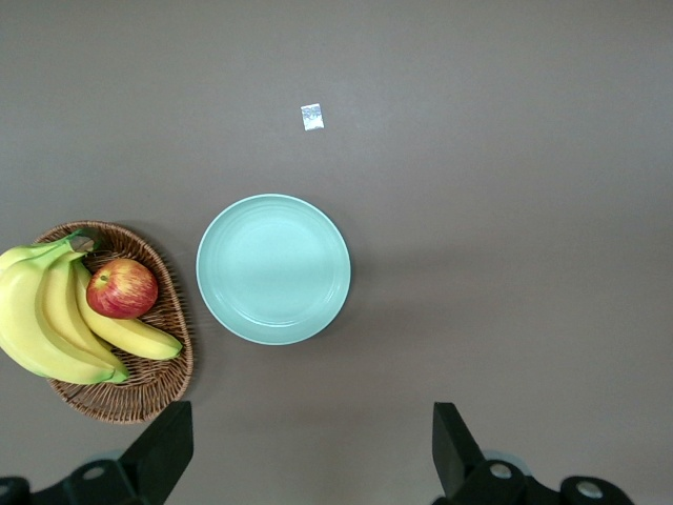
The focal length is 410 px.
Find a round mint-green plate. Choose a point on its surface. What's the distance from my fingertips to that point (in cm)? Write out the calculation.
Where the fingertips would meet: at (314, 411), depth ≈ 16.4 cm
Round mint-green plate: at (274, 268), depth ≈ 54.0 cm
Ahead = object depth - fingertip depth = 54.0 - 16.4 = 37.6 cm
Right of the fingertips ≈ -7.5 cm
Down from the fingertips ≈ -4.7 cm
Total distance = sqrt(ahead^2 + right^2 + down^2) = sqrt(37.6^2 + (-7.5)^2 + (-4.7)^2) = 38.6 cm
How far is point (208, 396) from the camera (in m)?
0.581
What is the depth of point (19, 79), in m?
0.505
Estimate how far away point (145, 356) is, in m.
0.516
